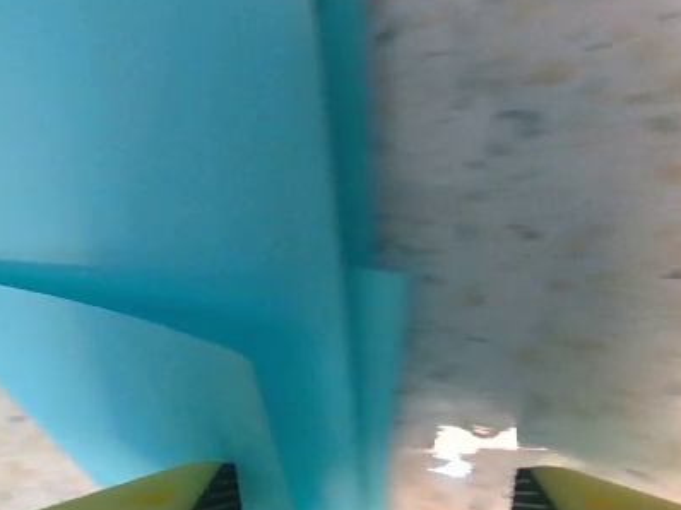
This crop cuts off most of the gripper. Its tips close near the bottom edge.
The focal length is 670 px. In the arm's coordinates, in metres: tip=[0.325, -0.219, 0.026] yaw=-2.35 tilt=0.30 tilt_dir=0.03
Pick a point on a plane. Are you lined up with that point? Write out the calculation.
Plane: at (144, 98)
Going straight down, the gripper lands at: (397, 437)
Offset right in the picture ≈ -0.039 m
Offset up in the picture ≈ 0.053 m
Picture right, in the arm's axes = (cos(yaw), sin(yaw)) = (cos(-2.35), sin(-2.35)) = (-0.703, -0.711)
Picture up, in the arm's axes = (-sin(yaw), cos(yaw)) = (0.711, -0.703)
Move = offset right × picture right + offset up × picture up = -0.039 × (-0.703, -0.711) + 0.053 × (0.711, -0.703) = (0.065, -0.010) m
New position = tip + move = (0.325, -0.219) + (0.065, -0.010) = (0.390, -0.229) m
Length of the move = √(0.065² + (-0.010)²) = 0.066 m
Lined up (within 0.02 m)? 0.066 ≥ 0.02, so no
